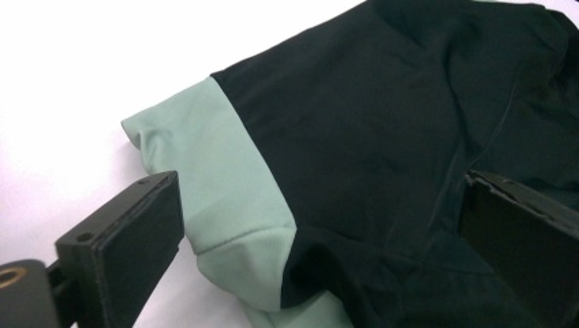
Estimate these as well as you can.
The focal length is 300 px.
The spot at pixel column 164, row 96 is at a depth of 196 mm.
The real-world distance between the spot at pixel column 164, row 96 and the spot at pixel column 337, row 44 is approximately 121 mm.
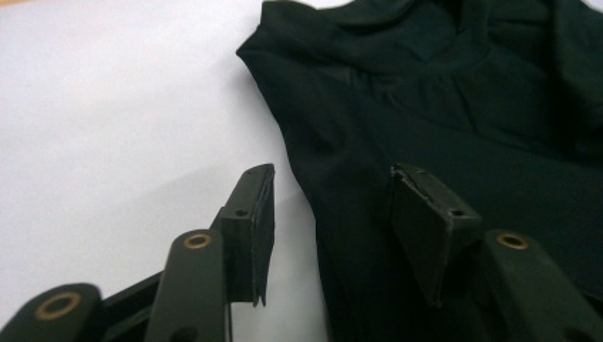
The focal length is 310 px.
The spot at pixel column 411, row 101 is at a depth of 157 mm.
The real-world distance between the spot at pixel column 310, row 185 and the spot at pixel column 411, row 101 is approximately 82 mm.
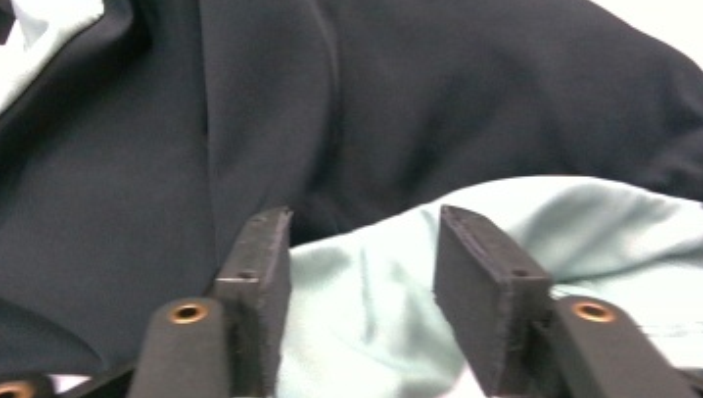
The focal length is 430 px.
The spot at pixel column 232, row 216 is at a depth of 175 mm.
The real-world distance between the spot at pixel column 59, row 275 and the spot at pixel column 545, row 122 is approximately 227 mm.
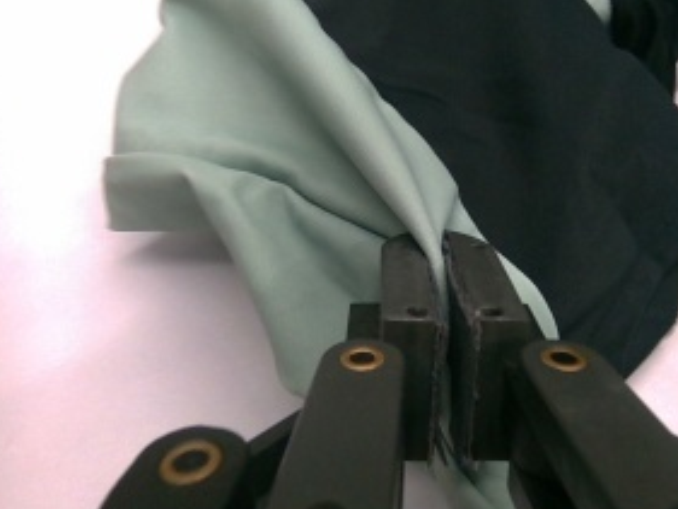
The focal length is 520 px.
The spot at pixel column 186, row 150 is at a depth of 128 mm.
The real-world distance between the spot at pixel column 220, row 184 and the spot at pixel column 129, row 401 is approximately 73 mm.
